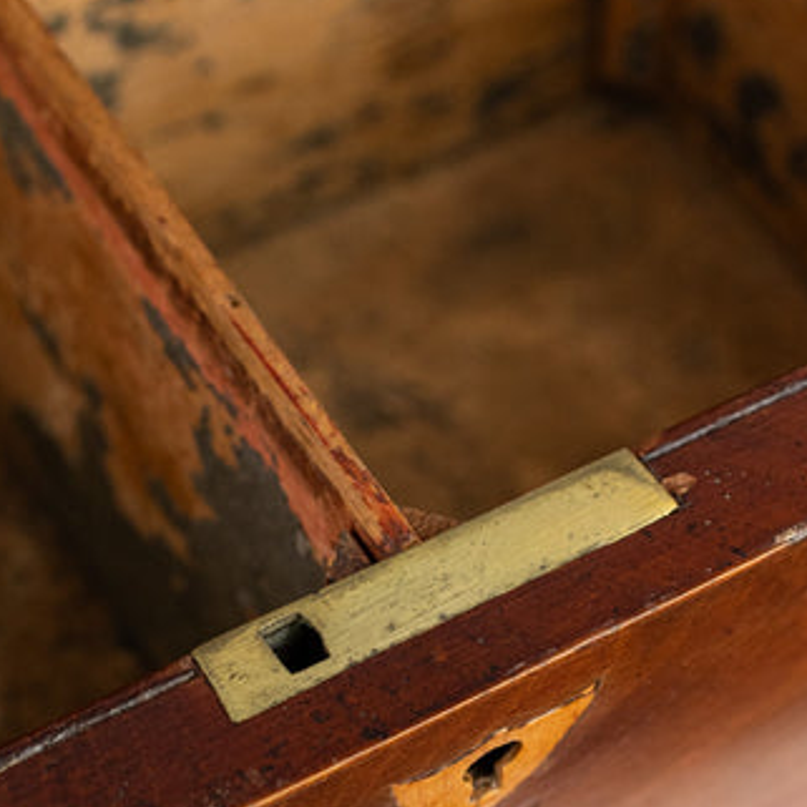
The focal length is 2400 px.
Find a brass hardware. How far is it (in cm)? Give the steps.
Pixel: (433, 581)
Endpoints: (212, 682), (654, 481)
Size in pixels = √((654 - 212)² + (682 - 481)²) = 486 px
Physical size ≈ 5.2 cm
Distance = focal length × physical size / size in pixels = 2400 × 5.2 / 486 = 25.7 cm
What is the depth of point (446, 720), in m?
0.25
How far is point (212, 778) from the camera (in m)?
0.24
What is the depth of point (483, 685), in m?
0.25
